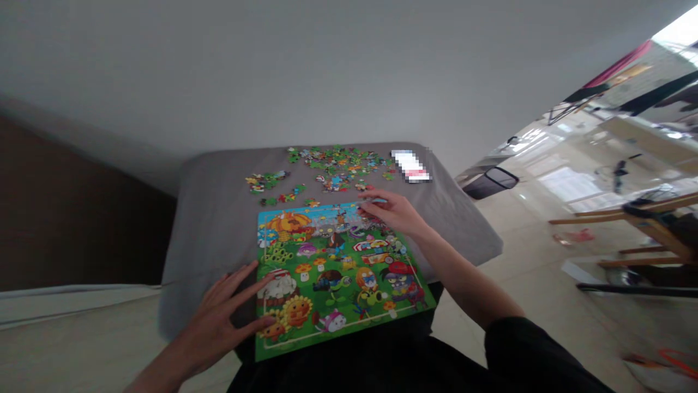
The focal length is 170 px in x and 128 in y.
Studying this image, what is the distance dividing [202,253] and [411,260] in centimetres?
38.8

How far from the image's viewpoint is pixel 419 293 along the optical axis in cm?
32.1

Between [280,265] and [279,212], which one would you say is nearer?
[280,265]

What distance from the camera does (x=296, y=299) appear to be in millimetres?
288

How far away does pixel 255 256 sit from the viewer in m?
0.316

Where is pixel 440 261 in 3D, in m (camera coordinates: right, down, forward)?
(0.141, 0.140, 0.287)

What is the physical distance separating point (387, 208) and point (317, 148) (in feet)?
1.080

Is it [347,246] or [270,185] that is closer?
[347,246]

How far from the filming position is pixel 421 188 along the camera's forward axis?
487 mm

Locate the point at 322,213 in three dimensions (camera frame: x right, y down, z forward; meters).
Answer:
(-0.071, 0.048, 0.397)

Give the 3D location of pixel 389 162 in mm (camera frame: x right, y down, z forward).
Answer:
(107, -143, 531)

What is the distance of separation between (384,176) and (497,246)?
1.154 feet

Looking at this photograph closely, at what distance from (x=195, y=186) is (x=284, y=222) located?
0.714 ft

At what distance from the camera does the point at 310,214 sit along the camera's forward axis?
39.0 centimetres

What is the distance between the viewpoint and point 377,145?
558 millimetres

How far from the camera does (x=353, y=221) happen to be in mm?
395

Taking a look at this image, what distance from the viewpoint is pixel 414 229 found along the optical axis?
0.913 feet

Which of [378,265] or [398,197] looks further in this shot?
[378,265]

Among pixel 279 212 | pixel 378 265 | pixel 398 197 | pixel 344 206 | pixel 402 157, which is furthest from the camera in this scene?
pixel 402 157

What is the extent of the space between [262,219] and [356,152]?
0.356 m

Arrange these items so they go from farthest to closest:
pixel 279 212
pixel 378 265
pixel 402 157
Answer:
pixel 402 157
pixel 279 212
pixel 378 265

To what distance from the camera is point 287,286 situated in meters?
0.298

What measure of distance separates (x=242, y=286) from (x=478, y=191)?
4.917 ft
